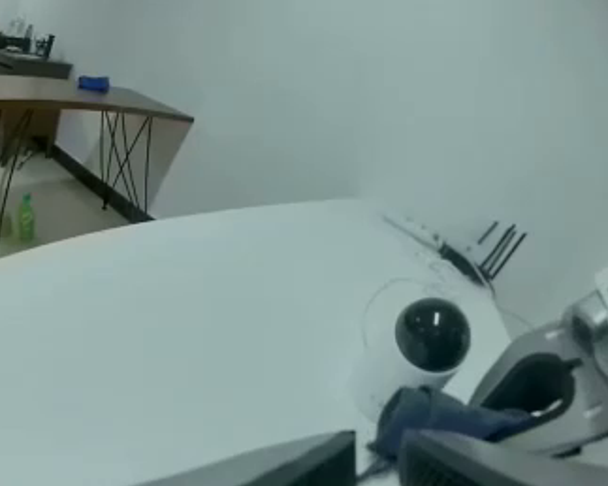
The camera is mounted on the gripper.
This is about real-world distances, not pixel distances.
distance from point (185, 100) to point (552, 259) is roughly 71.6 in
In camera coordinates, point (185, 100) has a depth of 55.4 in.
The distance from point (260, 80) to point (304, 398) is 53.0 in.
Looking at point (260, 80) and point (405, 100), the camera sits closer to point (405, 100).
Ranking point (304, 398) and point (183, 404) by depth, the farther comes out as point (304, 398).
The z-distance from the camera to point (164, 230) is 13.8 in.
